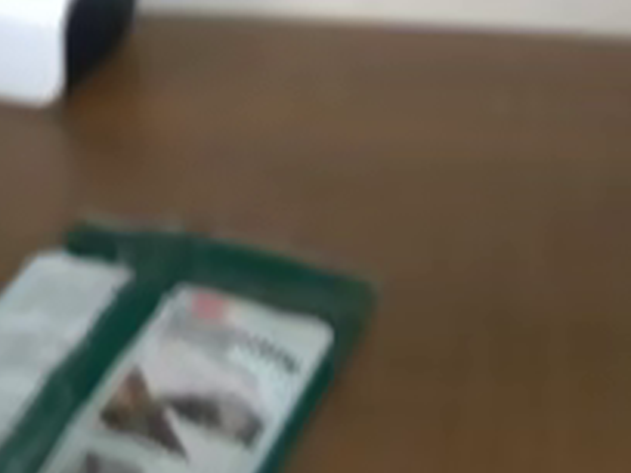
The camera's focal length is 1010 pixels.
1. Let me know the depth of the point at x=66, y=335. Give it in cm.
35.9 centimetres
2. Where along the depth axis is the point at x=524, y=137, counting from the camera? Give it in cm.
51.6 centimetres
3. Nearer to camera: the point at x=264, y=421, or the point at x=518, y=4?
the point at x=264, y=421
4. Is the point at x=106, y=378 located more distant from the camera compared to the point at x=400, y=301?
no
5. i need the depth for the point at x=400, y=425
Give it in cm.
35.1 centimetres
